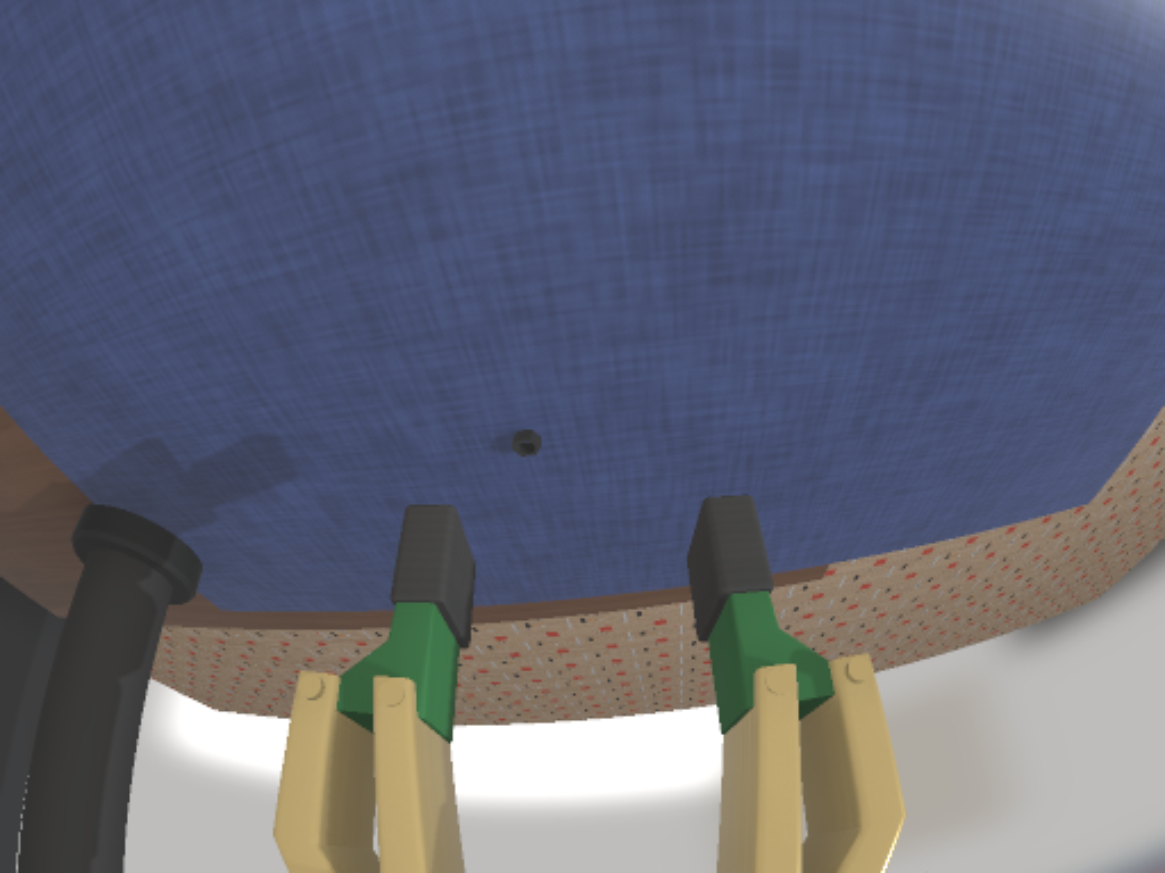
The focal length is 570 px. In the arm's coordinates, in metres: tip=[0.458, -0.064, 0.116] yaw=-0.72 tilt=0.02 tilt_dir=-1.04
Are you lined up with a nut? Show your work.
Nut: at (526, 442)
Spot straight below the gripper: (568, 312)
Error right in the image: about -0.017 m
Error up in the image: about -0.055 m
Image right, in the arm's axes = (cos(yaw), sin(yaw)) = (cos(-0.72), sin(-0.72)) = (0.752, -0.659)
Image up, in the arm's axes = (-sin(yaw), cos(yaw)) = (0.659, 0.752)
Move = error right * image right + error up * image up = -0.017 * (0.752, -0.659) + (-0.055) * (0.659, 0.752) = (-0.049, -0.030) m
New position = tip + move = (0.458, -0.064) + (-0.049, -0.030) = (0.409, -0.094) m
Length of the move = sqrt((-0.049)^2 + (-0.030)^2) = 0.057 m
Lined up (within 0.02 m)? 0.057 >= 0.02, so no
